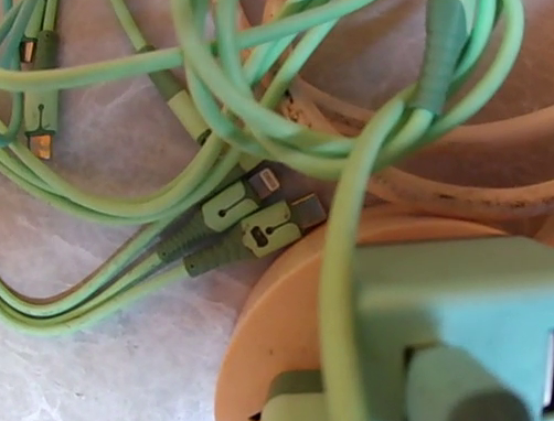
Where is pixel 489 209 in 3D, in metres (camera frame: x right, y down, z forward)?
(0.050, 0.000, 0.103)

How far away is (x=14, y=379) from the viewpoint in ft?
0.479

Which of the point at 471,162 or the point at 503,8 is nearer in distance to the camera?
the point at 503,8

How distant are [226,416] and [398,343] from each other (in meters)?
0.057

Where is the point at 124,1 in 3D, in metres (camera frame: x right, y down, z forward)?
(-0.047, -0.062, 0.122)

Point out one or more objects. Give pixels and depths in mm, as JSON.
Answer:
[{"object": "round tan socket", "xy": [288, 343], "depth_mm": 94}, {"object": "mint-green plug", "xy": [487, 337], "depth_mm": 59}]

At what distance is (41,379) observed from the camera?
144 millimetres

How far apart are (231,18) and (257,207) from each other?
48 mm

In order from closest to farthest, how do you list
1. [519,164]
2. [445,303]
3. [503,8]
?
[445,303] < [503,8] < [519,164]

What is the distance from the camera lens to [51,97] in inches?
4.94

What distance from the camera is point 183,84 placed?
0.120 metres

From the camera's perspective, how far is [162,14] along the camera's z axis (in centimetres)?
12.2

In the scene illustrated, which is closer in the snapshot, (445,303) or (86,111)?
(445,303)

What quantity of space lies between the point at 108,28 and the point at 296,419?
0.382 feet

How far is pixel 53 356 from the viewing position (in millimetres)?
141

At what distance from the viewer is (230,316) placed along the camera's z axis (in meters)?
0.129

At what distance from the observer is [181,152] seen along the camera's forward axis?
12.6 centimetres

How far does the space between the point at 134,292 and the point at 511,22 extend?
4.69 inches
